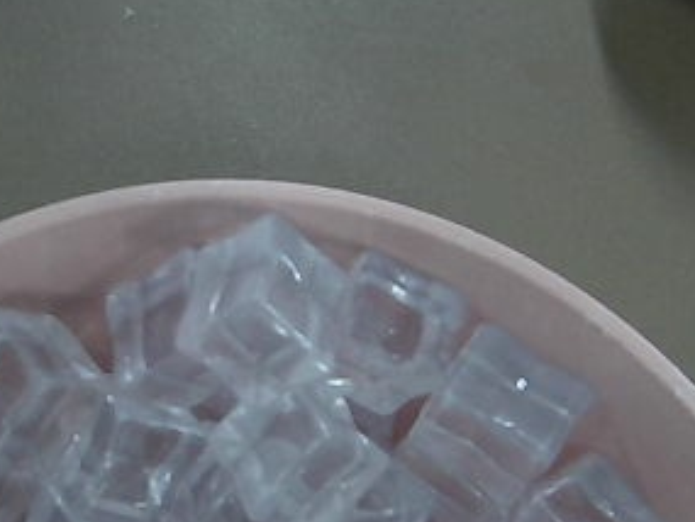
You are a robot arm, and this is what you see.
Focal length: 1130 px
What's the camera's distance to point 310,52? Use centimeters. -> 30.7 cm.
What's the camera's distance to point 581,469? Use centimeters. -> 20.8 cm.
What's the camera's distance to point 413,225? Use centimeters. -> 19.5 cm.
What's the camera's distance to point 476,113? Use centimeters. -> 31.0 cm.
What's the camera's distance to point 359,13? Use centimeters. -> 31.2 cm.
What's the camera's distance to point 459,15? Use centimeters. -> 31.7 cm.
